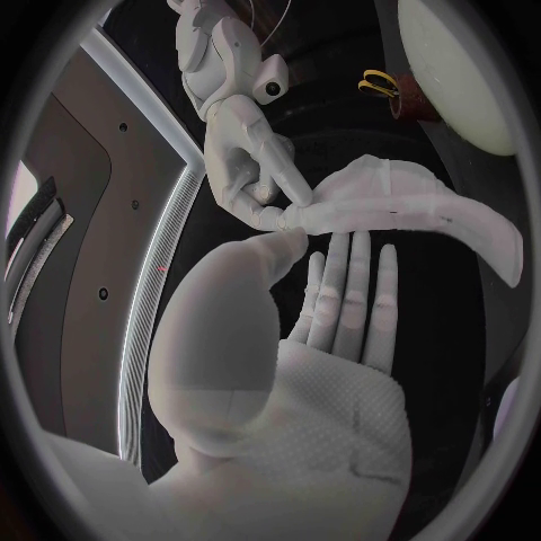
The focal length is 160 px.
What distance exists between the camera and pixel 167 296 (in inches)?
40.36

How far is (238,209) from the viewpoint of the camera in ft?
0.590

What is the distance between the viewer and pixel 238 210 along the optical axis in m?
0.181
